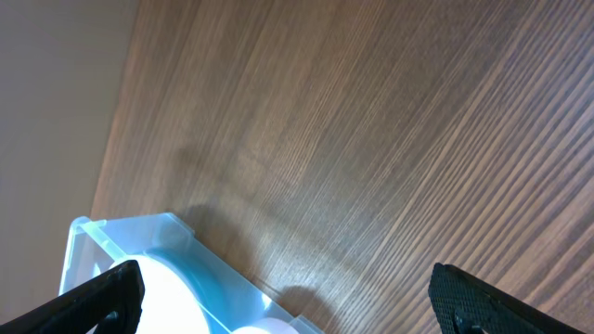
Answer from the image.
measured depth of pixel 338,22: 33.5 centimetres
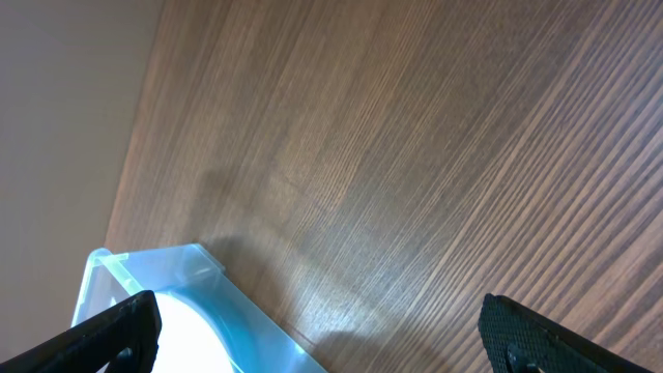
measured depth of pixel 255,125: 42.4 centimetres
